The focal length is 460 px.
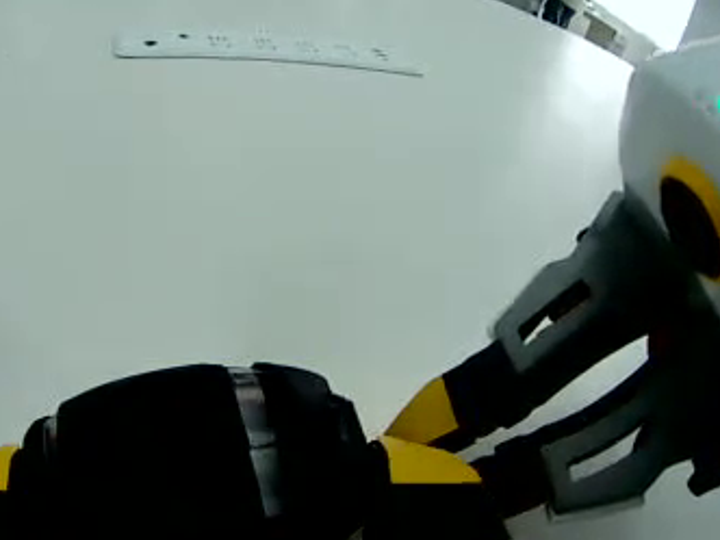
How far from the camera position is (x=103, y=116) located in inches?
9.25

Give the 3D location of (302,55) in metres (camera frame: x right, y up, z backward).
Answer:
(-0.042, 0.188, -0.372)

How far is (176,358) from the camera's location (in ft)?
0.532

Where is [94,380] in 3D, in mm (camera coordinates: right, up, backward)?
(-94, -43, -143)

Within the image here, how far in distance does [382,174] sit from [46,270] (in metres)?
0.202

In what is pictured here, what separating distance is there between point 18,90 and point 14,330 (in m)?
0.194

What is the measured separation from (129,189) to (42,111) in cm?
9.7

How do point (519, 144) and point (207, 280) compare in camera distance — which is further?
point (519, 144)

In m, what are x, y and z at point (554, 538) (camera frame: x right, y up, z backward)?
(0.099, -0.120, -0.171)

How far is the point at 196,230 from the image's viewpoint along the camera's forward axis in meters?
0.205

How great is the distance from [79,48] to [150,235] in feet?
0.717

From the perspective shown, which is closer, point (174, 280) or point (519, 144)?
point (174, 280)

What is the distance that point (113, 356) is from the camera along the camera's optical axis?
0.499ft

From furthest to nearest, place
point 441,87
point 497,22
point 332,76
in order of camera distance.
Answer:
point 497,22 → point 441,87 → point 332,76

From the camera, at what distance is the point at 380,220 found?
0.257 meters

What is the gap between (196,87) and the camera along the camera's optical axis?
286 mm

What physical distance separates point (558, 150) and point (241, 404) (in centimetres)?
44.1

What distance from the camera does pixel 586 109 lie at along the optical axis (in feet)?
1.943

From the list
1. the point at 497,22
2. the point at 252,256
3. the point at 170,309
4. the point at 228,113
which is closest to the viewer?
the point at 170,309

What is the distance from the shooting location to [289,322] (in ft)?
0.632

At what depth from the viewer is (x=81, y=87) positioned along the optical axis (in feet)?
0.810

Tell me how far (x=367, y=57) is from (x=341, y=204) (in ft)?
0.766
